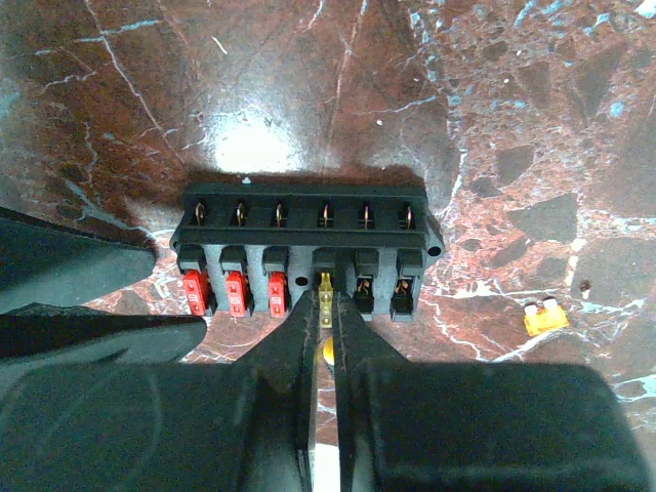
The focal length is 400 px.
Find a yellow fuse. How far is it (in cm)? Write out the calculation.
Pixel: (549, 318)
Endpoints: (525, 321), (563, 311)
Size in the image = √((563 - 525)² + (321 - 311)²) = 39 px
True size ≈ 1.8 cm
Depth = focal length × true size / size in the image = 400 × 1.8 / 39 = 18.5 cm
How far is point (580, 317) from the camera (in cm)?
19.7
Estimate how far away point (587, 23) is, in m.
0.117
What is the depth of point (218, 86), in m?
0.132
